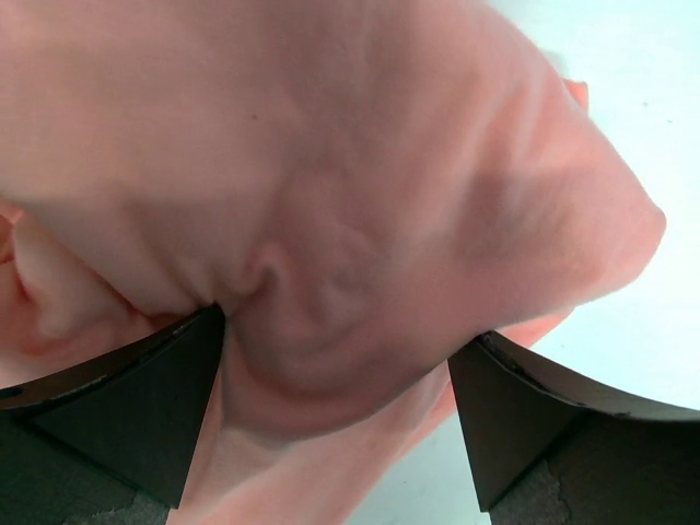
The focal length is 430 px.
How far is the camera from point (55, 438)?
0.218ft

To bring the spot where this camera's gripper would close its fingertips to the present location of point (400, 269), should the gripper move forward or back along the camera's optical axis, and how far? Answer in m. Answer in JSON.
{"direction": "back", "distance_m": 0.021}

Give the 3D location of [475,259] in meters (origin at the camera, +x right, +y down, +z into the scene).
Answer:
(0.039, -0.002, 0.132)

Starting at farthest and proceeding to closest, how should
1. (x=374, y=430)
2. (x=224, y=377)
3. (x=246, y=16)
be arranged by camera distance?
(x=374, y=430), (x=224, y=377), (x=246, y=16)

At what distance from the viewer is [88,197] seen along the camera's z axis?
114 mm

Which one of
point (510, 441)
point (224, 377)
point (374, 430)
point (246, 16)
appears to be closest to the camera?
point (510, 441)

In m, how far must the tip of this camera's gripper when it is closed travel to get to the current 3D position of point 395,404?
0.040

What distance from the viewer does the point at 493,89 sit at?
122 mm

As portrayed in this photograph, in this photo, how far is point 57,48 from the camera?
10.7 centimetres

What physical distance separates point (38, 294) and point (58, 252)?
0.044 ft

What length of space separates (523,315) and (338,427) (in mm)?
70

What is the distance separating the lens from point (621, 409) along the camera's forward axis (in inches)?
2.57

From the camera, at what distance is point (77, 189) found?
4.48 inches

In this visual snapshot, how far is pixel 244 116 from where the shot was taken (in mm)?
117

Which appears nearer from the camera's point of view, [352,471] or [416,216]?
[416,216]

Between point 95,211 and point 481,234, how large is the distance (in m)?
0.111

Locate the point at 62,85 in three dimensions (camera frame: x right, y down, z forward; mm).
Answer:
(-74, -47, 110)

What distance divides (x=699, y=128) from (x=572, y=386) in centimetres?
15.5

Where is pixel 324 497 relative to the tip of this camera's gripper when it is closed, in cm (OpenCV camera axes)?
(-0.4, 7.4, 1.9)

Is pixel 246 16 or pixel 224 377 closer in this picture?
pixel 246 16

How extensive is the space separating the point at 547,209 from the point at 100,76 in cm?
13.1

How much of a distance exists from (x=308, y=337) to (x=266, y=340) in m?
0.013

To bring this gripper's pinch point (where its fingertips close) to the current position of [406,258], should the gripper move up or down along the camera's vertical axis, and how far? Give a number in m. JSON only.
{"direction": "up", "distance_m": 0.020}

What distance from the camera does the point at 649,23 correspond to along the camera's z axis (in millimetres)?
148

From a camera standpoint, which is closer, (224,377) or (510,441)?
(510,441)

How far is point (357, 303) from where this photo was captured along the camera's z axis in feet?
0.429

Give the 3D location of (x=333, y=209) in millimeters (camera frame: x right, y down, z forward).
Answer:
(-4, -16, 124)
